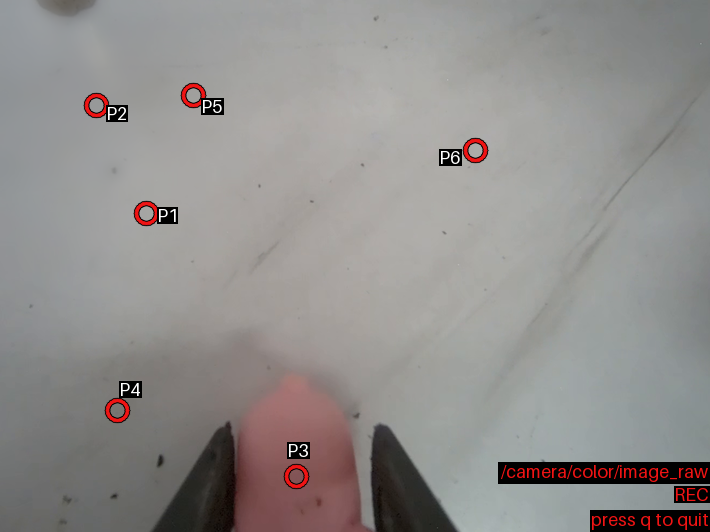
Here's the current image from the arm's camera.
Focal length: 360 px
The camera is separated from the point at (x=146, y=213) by 4.2 inches.
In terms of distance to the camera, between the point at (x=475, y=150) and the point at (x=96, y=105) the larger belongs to the point at (x=475, y=150).
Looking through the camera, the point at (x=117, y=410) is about 3.8 inches away.
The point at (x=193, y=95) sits 4.7 inches from the camera.
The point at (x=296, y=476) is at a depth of 3.3 inches.
